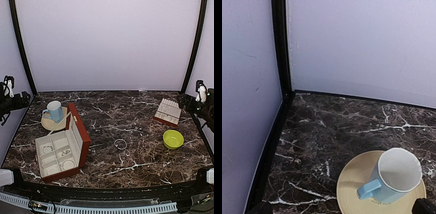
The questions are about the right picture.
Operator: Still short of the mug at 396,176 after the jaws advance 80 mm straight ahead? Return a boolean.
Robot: True
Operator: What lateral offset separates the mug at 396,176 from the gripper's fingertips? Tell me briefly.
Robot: For the mug at 396,176: 111 mm to the right.
